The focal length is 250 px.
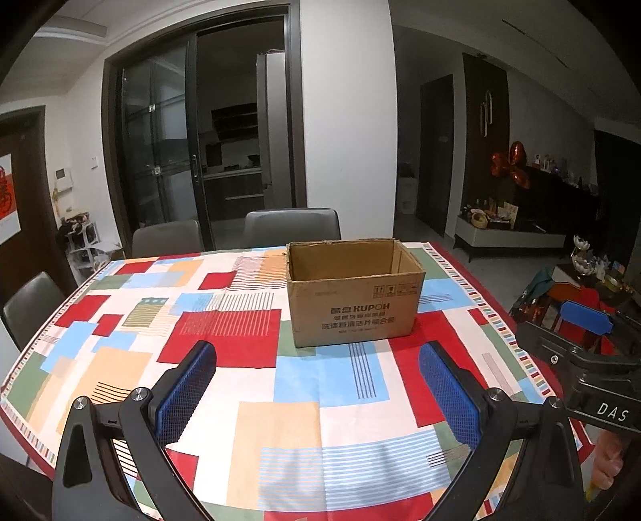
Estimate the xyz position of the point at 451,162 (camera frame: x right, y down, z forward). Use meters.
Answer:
(1.600, -1.319, 2.416)

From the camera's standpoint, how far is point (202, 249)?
2.957 ft

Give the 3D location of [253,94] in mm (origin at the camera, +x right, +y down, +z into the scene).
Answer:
(-933, -2585, 2805)

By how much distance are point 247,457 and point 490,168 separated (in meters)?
3.067

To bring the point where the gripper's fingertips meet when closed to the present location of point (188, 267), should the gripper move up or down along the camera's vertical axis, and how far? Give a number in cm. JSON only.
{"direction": "up", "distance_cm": 5.2}

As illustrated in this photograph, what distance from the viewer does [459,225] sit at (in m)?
2.382

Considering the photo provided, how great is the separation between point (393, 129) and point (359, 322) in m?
1.405

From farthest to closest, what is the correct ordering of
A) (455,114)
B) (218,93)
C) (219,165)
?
(219,165) > (218,93) > (455,114)

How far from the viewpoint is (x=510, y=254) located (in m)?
2.351

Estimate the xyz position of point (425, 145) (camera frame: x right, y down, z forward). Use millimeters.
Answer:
(1556, -1829, 2971)

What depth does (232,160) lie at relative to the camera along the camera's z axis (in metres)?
3.507

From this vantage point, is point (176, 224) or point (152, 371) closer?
point (152, 371)

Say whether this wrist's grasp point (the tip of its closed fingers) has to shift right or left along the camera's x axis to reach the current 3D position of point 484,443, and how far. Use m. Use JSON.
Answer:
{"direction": "right", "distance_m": 0.049}

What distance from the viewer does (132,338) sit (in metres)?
0.457

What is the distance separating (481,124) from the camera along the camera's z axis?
5.953ft

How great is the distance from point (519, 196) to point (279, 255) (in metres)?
2.984

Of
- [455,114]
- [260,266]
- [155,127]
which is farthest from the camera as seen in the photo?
[455,114]

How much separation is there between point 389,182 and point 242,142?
112.41 inches

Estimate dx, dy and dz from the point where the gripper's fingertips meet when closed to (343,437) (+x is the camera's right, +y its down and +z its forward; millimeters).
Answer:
(37, 200, 162)

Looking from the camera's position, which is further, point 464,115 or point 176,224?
point 464,115

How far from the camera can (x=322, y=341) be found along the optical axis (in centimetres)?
44.9

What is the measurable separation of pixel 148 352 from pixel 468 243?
9.219 feet

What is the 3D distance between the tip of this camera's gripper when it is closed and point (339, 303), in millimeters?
275

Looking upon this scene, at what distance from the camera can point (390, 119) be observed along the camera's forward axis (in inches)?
50.97

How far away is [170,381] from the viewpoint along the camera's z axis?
0.075 meters

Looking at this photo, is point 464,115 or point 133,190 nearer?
point 133,190

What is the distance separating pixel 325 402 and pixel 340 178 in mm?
1403
